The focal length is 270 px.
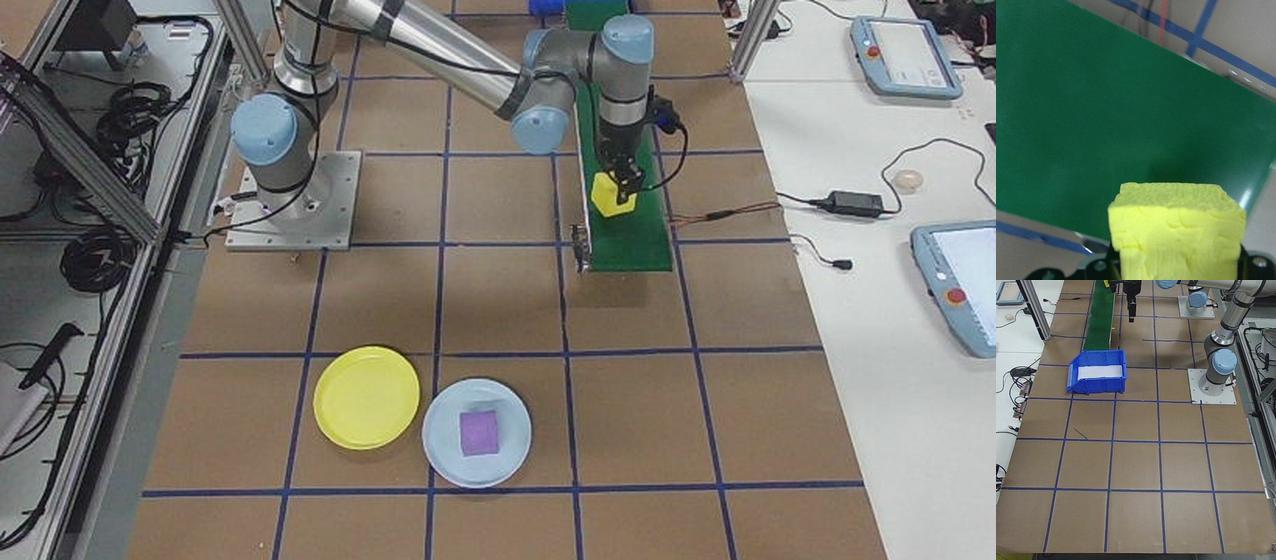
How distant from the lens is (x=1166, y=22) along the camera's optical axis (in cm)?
25.8

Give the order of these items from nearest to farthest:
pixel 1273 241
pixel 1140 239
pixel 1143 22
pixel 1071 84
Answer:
pixel 1140 239
pixel 1071 84
pixel 1143 22
pixel 1273 241

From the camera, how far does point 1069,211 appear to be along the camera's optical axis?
194 millimetres

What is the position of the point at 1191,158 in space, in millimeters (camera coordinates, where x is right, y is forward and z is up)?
(41, 197, -14)

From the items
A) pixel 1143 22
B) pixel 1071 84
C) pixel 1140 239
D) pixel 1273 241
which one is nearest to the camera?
pixel 1140 239

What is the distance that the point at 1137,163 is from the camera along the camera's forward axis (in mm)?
194

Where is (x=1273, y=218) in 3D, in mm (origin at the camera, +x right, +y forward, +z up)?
(163, 311, -94)

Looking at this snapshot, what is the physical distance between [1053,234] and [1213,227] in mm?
203

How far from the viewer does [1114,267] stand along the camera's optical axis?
117 millimetres

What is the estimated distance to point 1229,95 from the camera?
194 millimetres

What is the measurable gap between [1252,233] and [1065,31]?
289mm

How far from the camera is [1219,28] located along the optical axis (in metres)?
0.269

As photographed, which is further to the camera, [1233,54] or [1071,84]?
[1233,54]

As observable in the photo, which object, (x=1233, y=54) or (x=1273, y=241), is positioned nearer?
(x=1233, y=54)

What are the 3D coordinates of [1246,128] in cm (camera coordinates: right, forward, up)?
(8.3, 19.7, 0.9)

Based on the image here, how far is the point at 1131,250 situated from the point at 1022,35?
0.481 ft

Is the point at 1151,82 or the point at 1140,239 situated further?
the point at 1151,82

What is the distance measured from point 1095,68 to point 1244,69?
172 mm

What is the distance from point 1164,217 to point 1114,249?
0.029 m

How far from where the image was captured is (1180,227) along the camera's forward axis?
0.390ft

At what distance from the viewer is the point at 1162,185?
0.472 ft

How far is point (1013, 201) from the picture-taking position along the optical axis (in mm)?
188

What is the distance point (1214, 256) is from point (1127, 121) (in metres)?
0.105
